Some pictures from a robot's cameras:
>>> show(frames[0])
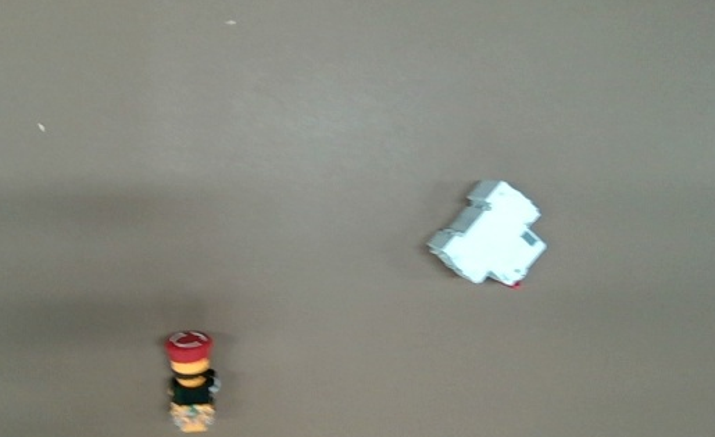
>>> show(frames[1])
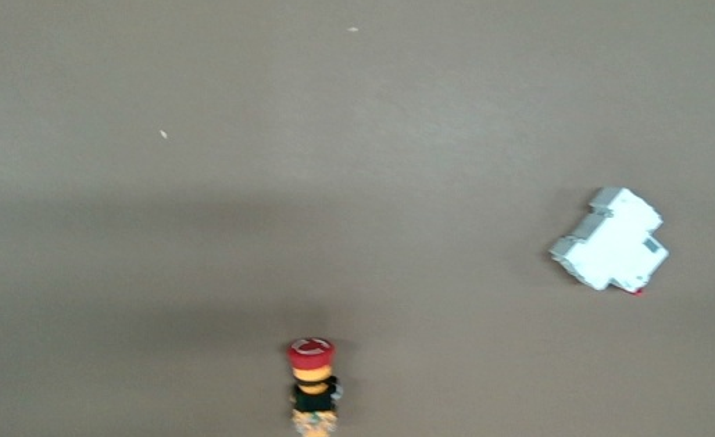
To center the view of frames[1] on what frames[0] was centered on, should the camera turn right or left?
right
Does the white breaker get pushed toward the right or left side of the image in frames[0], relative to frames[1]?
left
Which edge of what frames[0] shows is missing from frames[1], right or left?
right
